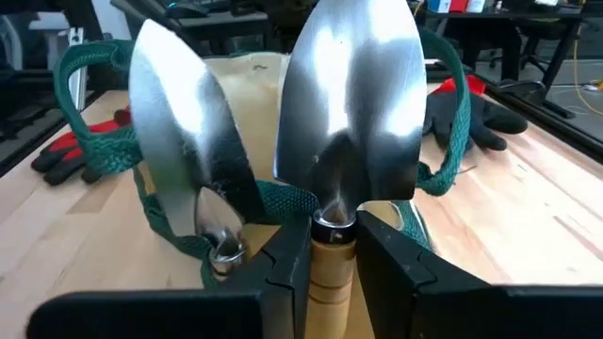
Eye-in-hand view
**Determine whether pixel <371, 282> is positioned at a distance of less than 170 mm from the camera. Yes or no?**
yes

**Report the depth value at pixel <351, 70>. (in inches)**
3.8

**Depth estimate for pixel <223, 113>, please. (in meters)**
0.106

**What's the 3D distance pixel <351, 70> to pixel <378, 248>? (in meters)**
0.055

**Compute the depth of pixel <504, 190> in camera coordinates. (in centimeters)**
34.6

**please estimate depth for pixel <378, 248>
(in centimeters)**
7.8

